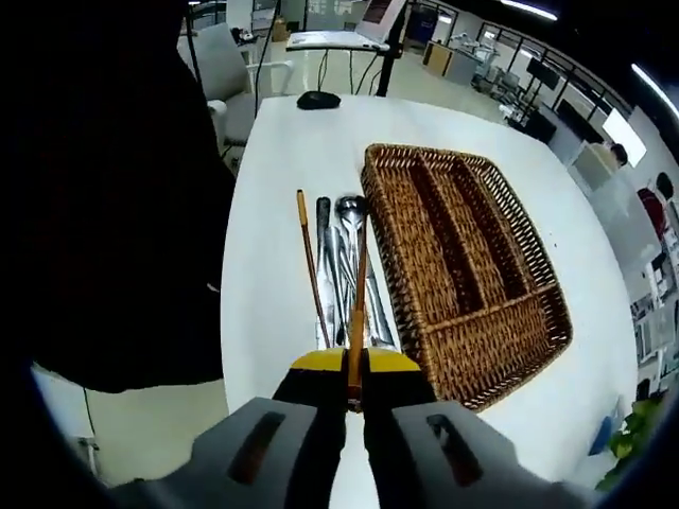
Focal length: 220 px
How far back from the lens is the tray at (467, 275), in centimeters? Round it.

approximately 23 cm

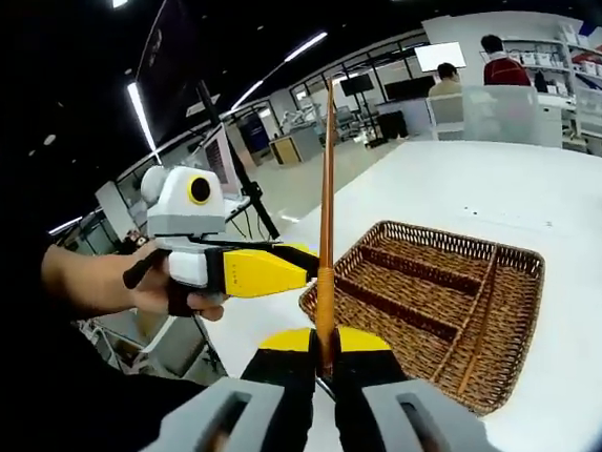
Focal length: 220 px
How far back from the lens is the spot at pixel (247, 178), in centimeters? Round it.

approximately 82 cm

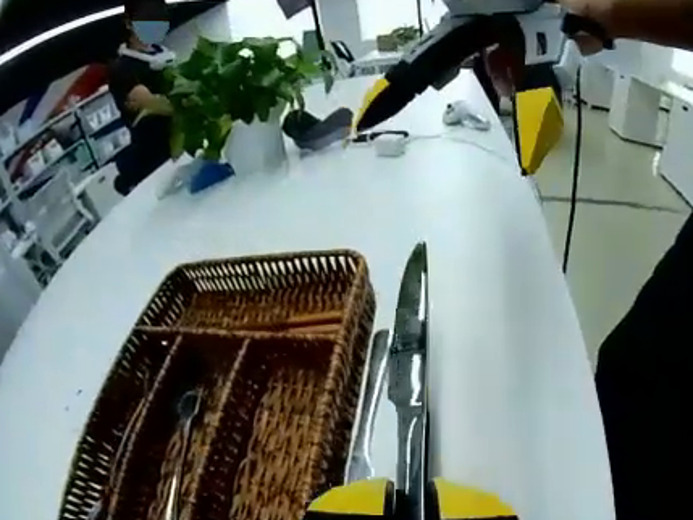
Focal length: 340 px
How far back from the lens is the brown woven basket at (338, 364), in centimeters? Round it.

approximately 22 cm

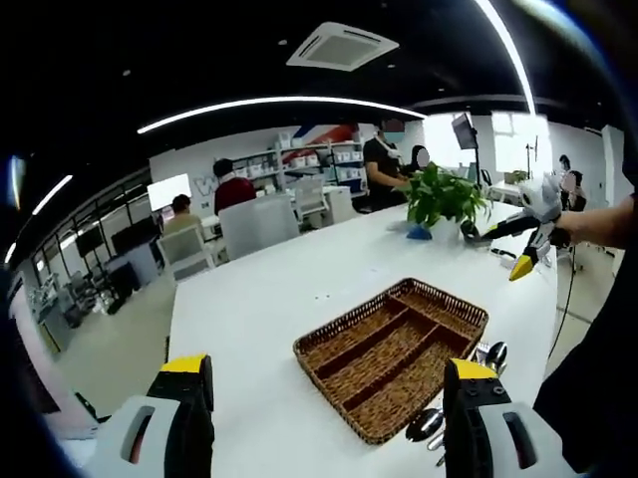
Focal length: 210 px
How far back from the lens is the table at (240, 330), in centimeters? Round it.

approximately 51 cm

